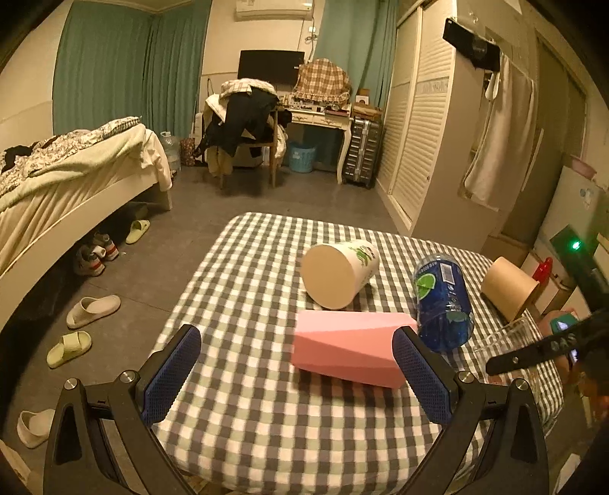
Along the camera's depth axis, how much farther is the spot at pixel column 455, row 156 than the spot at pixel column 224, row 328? 772 millimeters
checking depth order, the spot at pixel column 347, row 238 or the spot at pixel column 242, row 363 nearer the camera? the spot at pixel column 242, row 363
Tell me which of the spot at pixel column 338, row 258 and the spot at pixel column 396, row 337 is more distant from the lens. the spot at pixel column 338, row 258
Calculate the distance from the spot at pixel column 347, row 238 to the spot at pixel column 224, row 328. 255 millimeters
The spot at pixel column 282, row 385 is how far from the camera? 178 millimeters
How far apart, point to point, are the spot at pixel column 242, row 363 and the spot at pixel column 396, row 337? 138 millimeters
